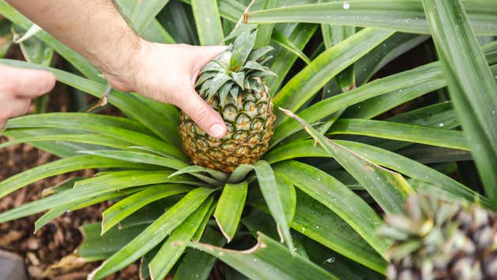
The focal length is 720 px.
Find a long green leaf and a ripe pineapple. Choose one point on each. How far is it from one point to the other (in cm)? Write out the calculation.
Long green leaf: pixel (380, 160), depth ≈ 85.3 cm
Ripe pineapple: pixel (235, 108), depth ≈ 87.7 cm
Offset across the image ≈ 18.3 cm
Depth offset = 87.7 - 85.3 = 2.4 cm
Total distance = √(offset across the image² + depth offset²) = √(18.3² + 2.4²) = 18.5 cm
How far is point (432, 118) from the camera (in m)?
0.93
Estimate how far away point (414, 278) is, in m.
0.67
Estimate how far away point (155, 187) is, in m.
0.92
